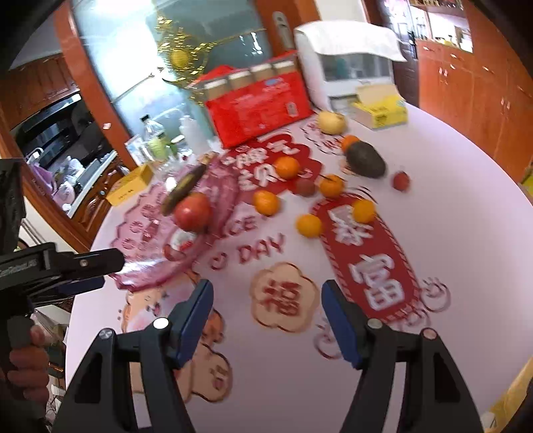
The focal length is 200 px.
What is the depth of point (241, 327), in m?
0.220
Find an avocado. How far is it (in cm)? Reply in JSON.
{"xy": [363, 158], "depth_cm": 29.1}
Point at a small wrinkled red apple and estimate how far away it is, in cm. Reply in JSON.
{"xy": [193, 211], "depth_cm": 29.9}
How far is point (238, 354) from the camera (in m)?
0.199
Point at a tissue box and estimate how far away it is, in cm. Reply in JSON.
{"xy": [380, 107], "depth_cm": 38.0}
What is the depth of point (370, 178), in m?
0.313
